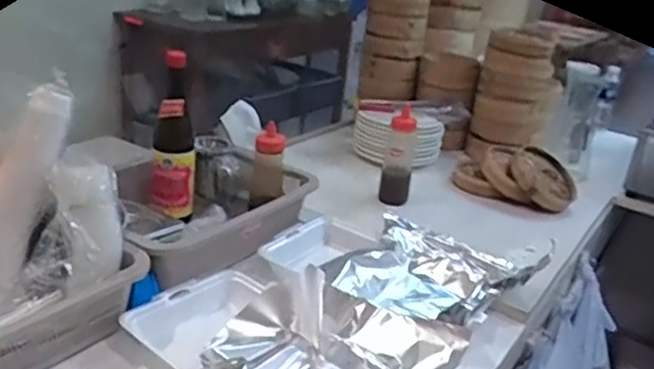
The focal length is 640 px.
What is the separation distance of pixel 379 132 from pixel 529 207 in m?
0.341

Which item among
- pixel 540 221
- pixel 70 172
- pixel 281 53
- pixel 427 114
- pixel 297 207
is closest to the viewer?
pixel 70 172

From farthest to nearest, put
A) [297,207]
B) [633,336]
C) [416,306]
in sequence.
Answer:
[633,336] > [297,207] > [416,306]

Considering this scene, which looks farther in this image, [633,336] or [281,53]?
[281,53]

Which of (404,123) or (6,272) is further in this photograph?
(404,123)

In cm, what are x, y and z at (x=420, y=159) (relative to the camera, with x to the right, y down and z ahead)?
(22.0, -6.0, 149.8)

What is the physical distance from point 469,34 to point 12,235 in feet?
3.791

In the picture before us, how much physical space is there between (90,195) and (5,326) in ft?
0.549

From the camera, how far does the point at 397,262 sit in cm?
97.3

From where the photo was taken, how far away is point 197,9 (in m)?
2.503

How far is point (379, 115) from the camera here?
1346 mm

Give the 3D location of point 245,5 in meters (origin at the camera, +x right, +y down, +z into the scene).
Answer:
(-0.336, -0.735, 2.606)

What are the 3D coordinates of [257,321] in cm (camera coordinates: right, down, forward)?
(-8.5, 16.8, 78.2)

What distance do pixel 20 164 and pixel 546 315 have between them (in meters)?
0.831

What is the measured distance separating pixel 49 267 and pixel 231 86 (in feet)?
4.034

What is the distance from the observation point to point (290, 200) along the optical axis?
106.0cm

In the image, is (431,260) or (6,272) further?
(431,260)

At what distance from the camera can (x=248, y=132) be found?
122.3 centimetres

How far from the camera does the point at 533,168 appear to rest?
1.262 metres

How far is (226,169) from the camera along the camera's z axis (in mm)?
1094

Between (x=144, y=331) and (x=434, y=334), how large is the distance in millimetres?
357

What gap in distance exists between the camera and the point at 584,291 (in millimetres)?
1149

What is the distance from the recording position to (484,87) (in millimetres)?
1467
